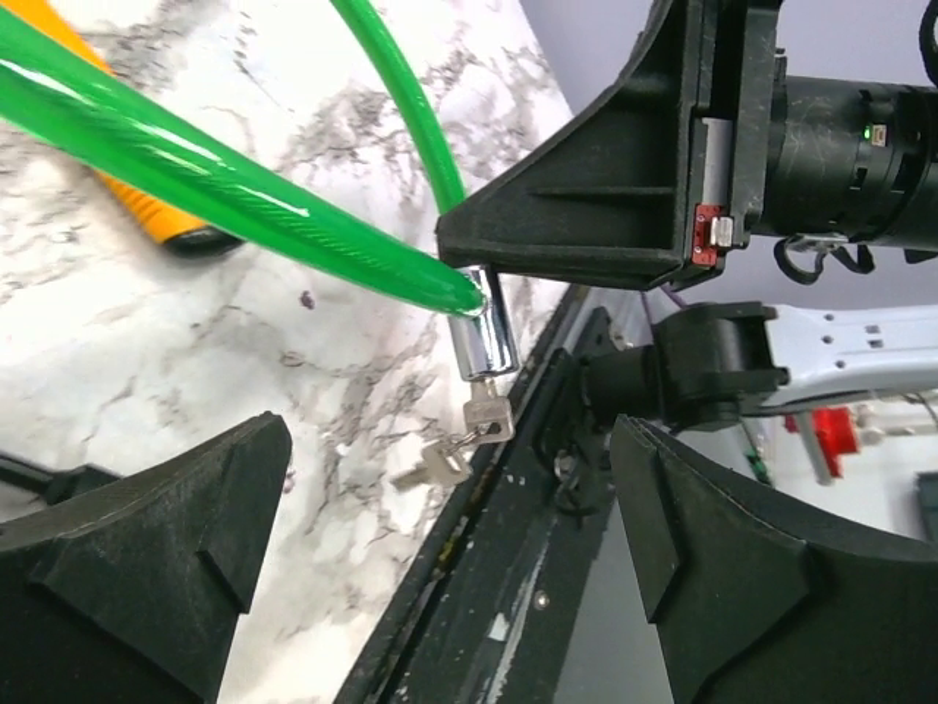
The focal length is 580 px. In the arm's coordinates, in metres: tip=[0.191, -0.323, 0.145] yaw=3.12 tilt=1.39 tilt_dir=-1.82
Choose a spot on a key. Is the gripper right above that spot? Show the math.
Key: pixel (487, 411)
Where the gripper would land: (205, 492)
Error right in the picture ≈ 0.046 m
Error up in the picture ≈ 0.021 m
Picture right, in the arm's axes = (cos(yaw), sin(yaw)) = (cos(3.12), sin(3.12)) = (-1.000, 0.022)
Picture up, in the arm's axes = (-sin(yaw), cos(yaw)) = (-0.022, -1.000)
Move = error right × picture right + error up × picture up = 0.046 × (-1.000, 0.022) + 0.021 × (-0.022, -1.000) = (-0.046, -0.020) m
New position = tip + move = (0.191, -0.323) + (-0.046, -0.020) = (0.145, -0.343) m
Distance to move = √((-0.046)² + (-0.020)²) = 0.050 m
Lined up (within 0.02 m)? 0.050 ≥ 0.02, so no
